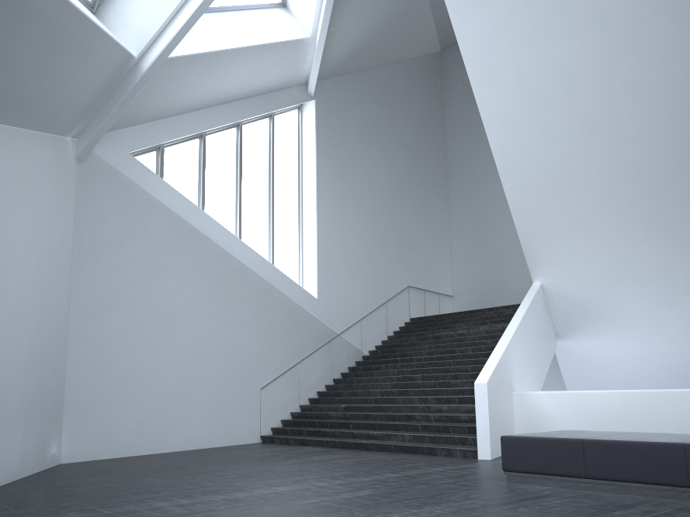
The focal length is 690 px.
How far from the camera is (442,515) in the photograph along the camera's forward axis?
20.8ft

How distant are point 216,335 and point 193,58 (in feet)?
19.8

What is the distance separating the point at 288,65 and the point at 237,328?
6.81 metres

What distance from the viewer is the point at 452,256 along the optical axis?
86.4 feet

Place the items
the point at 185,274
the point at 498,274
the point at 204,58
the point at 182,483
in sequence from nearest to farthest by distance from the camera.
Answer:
the point at 182,483, the point at 204,58, the point at 185,274, the point at 498,274

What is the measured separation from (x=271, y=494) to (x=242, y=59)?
411 inches

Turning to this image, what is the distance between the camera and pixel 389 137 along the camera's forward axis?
2356 centimetres

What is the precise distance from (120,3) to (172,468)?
781cm

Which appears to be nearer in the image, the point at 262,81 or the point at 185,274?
the point at 185,274

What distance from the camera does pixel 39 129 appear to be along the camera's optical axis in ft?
36.4

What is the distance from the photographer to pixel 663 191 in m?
12.3

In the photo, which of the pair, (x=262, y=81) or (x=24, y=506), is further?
(x=262, y=81)

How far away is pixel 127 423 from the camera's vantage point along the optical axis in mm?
13441

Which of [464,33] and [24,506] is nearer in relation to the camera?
[24,506]

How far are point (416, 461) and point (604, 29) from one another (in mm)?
7520

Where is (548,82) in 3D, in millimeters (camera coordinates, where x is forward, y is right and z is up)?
(12191, 3612, 3128)

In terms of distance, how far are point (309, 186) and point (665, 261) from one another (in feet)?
32.4

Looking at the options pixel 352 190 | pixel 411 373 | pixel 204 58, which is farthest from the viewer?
pixel 352 190

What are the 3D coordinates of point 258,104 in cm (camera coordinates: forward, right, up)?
(1795, -225, 401)

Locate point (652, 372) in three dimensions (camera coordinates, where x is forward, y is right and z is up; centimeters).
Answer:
(1678, 757, -281)

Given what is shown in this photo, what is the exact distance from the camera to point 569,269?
1582cm

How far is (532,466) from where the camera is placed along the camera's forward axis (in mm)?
8210

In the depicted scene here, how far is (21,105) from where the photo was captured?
968 cm
